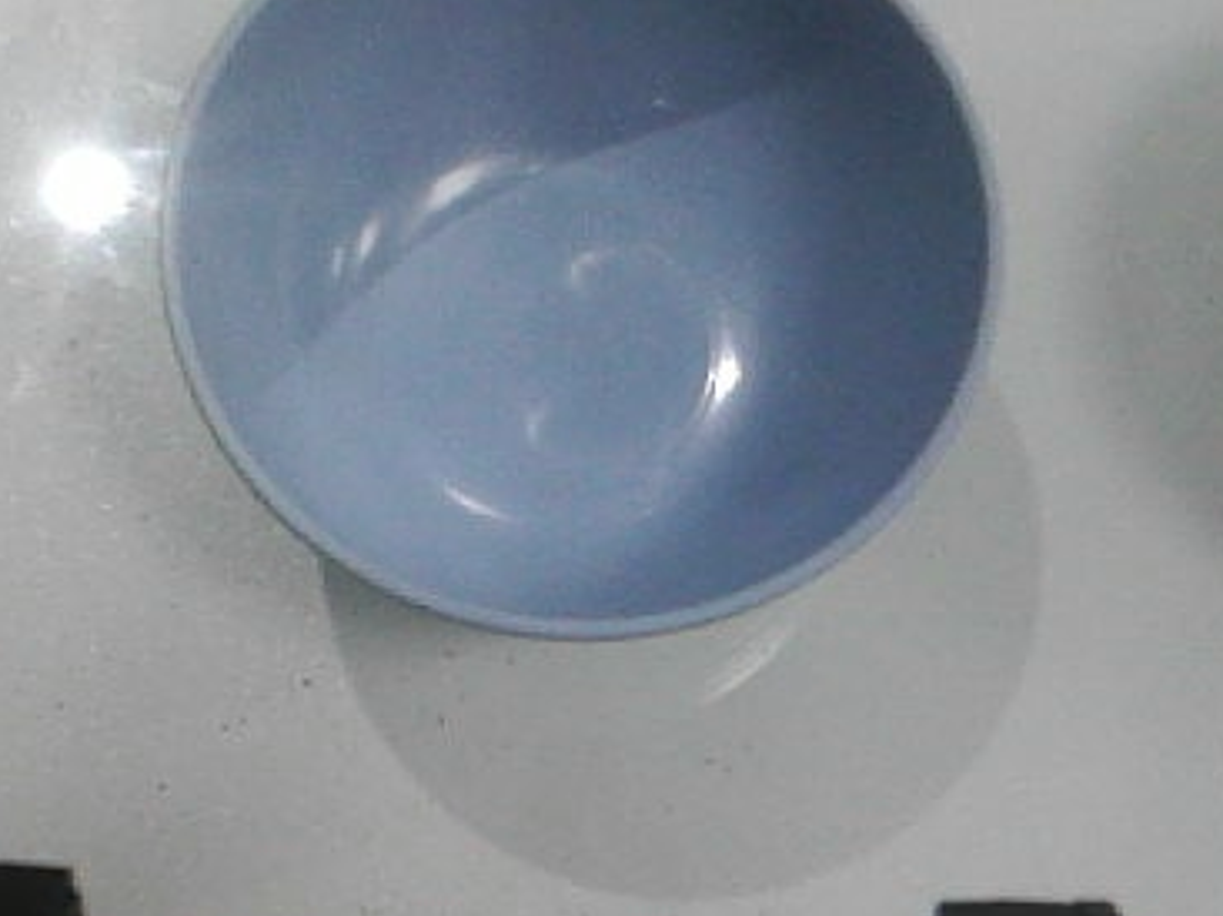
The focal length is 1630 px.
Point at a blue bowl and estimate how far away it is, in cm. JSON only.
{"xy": [579, 215], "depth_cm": 32.2}
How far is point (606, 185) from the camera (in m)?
0.322
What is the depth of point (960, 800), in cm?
29.8
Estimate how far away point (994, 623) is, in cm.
30.6
